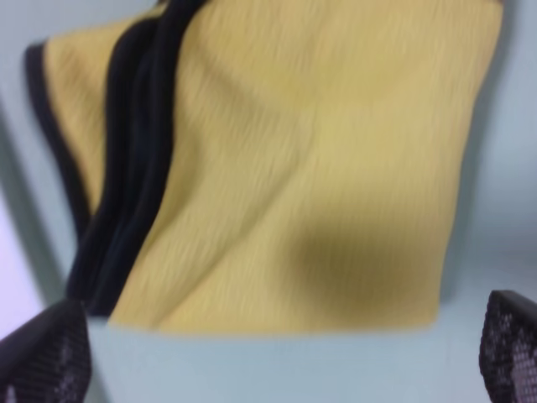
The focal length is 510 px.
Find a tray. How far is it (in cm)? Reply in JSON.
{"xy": [277, 370], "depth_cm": 24.7}
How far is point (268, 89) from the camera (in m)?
0.197
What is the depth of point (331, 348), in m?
0.245
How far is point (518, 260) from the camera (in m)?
0.235
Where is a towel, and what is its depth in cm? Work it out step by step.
Pixel: (294, 169)
Edges: (59, 167), (459, 167)
Apparent size = 459 - 59 = 400 px
Physical size ≈ 16.5 cm
Distance from the camera = focal length × physical size / apparent size = 510 × 16.5 / 400 = 21.0 cm
